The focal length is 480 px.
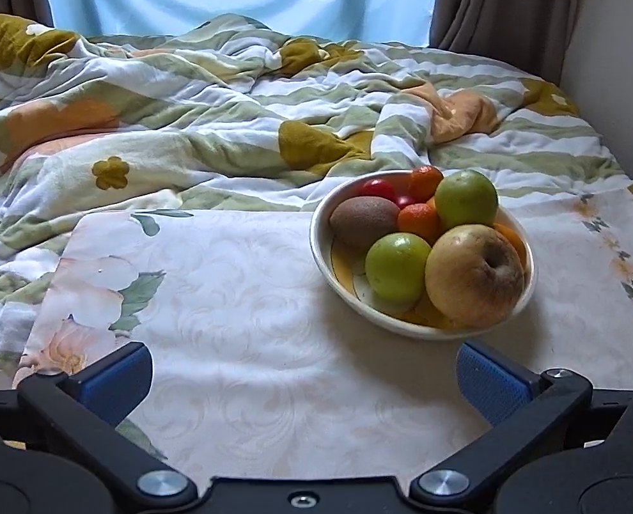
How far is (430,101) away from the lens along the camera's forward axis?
3.146 feet

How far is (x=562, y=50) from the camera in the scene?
4.209 feet

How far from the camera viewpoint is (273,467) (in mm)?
284

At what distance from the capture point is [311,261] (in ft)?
1.37

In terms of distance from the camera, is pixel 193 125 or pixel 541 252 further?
pixel 193 125

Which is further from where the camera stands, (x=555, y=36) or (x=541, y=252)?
(x=555, y=36)

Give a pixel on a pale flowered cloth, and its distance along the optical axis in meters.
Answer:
[240,341], 0.351 meters

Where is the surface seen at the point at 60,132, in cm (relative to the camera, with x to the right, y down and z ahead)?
(-49.9, -23.9, 81.3)

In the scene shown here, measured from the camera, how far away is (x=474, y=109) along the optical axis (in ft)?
3.20

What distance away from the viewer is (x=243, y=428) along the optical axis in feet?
0.99

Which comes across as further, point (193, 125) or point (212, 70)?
point (212, 70)

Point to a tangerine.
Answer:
(426, 183)

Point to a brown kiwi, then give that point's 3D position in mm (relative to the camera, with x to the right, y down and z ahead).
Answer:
[363, 220], at (39, -31, 400)

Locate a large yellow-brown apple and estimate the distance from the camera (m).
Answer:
(475,274), 0.301 m

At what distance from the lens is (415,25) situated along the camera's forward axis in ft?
4.92

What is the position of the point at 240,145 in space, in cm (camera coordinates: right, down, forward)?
(-13.3, -19.3, 80.7)

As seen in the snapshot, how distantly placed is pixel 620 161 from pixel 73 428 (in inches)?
53.86

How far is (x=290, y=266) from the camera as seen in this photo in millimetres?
410

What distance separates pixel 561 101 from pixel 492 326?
1.04 m

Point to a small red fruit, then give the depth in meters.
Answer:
(379, 189), 0.436 meters

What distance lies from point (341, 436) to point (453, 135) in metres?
0.78

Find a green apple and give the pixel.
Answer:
(465,197)

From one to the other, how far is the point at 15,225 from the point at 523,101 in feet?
3.75
